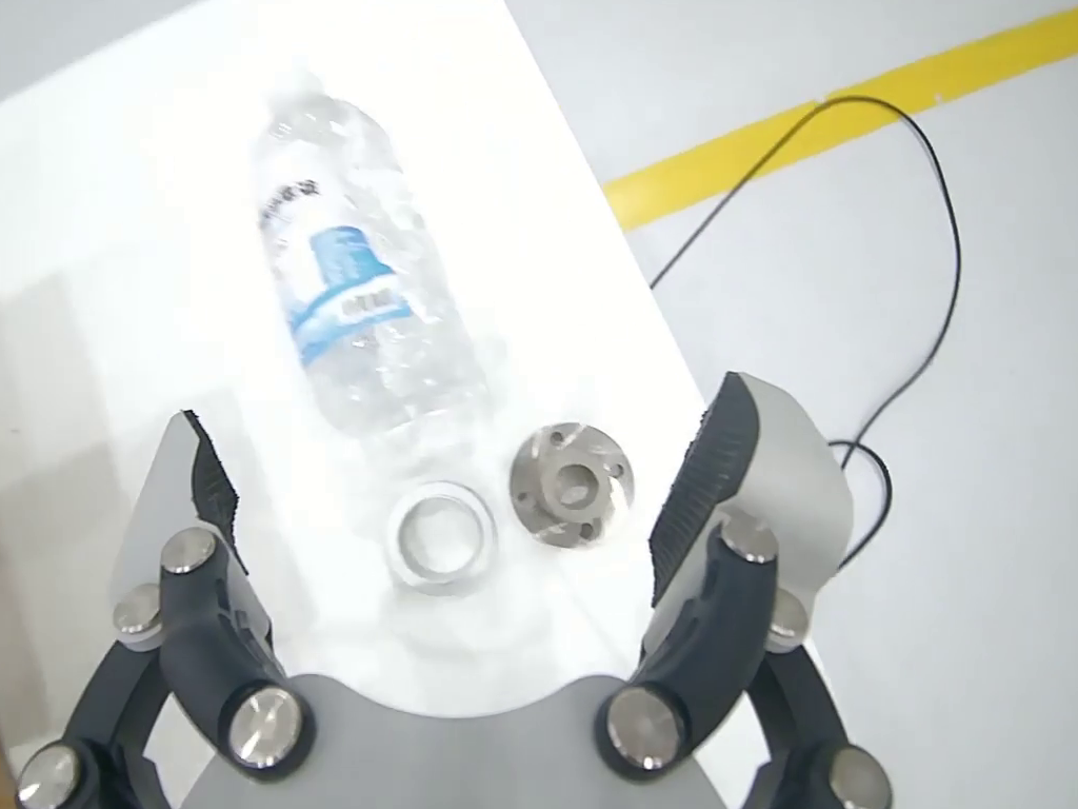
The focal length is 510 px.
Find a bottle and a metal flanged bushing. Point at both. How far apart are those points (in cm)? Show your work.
Bottle: at (379, 333), depth ≈ 19.1 cm
Metal flanged bushing: at (571, 484), depth ≈ 23.0 cm
Offset across the image ≈ 10.1 cm
Depth offset = 23.0 - 19.1 = 3.9 cm
Total distance = √(offset across the image² + depth offset²) = √(10.1² + 3.9²) = 10.8 cm
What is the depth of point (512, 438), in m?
0.244
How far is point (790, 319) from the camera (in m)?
0.786
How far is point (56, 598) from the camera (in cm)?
25.1
